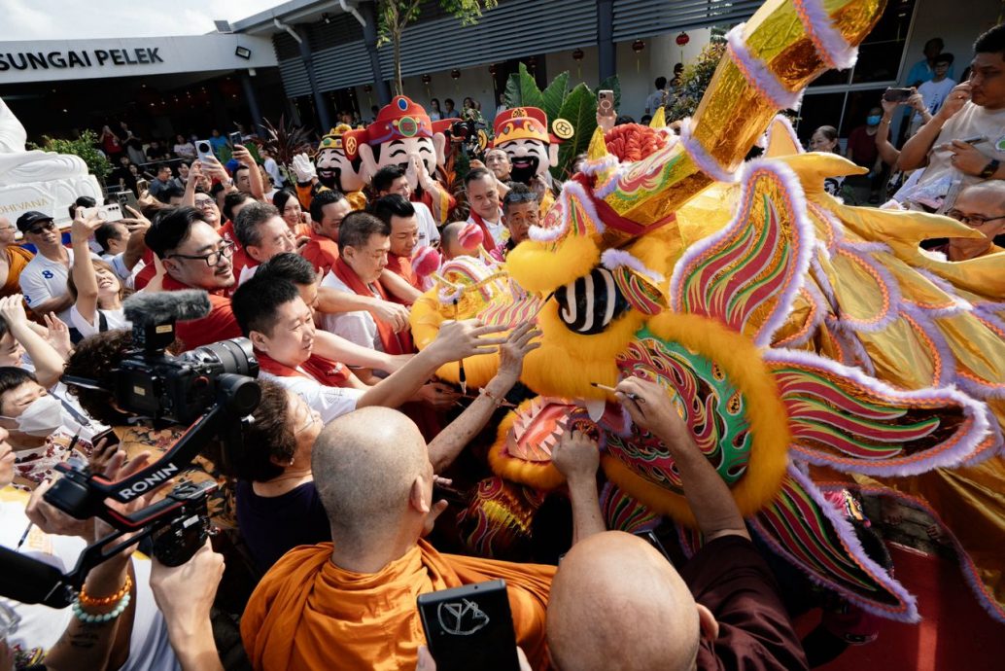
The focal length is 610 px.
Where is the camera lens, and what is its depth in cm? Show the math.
Pixel: (228, 356)
Edges: (184, 354), (258, 361)
Apparent size = √((258 - 184)² + (361 - 354)²) = 74 px
True size ≈ 12.6 cm
Depth = focal length · true size / apparent size = 610 · 12.6 / 74 = 103.9 cm
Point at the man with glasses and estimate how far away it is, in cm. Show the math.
Pixel: (196, 271)
Edges: (176, 209), (218, 340)
Apparent size = √((218 - 176)² + (340 - 209)²) = 138 px
True size ≈ 37.7 cm
Depth = focal length · true size / apparent size = 610 · 37.7 / 138 = 166.6 cm
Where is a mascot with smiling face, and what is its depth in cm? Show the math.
Pixel: (404, 151)
Edges: (374, 121), (455, 203)
Apparent size = √((455 - 374)² + (203 - 121)²) = 115 px
True size ≈ 66.3 cm
Depth = focal length · true size / apparent size = 610 · 66.3 / 115 = 351.7 cm
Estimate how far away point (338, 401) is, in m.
1.421
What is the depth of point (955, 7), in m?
4.399
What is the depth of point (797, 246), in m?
0.936
